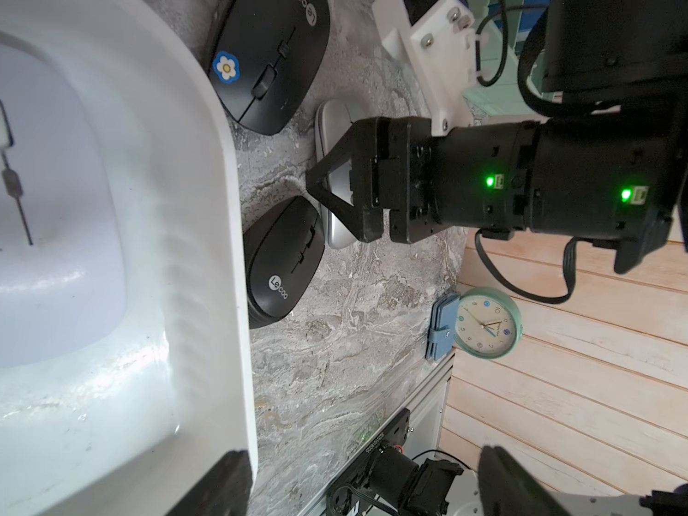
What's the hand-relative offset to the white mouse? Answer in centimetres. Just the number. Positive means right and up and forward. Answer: -11.9, +5.9, +4.5
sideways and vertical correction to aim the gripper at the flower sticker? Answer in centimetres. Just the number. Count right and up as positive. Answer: -6.8, +10.8
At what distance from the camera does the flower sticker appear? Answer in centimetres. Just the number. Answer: 15.3
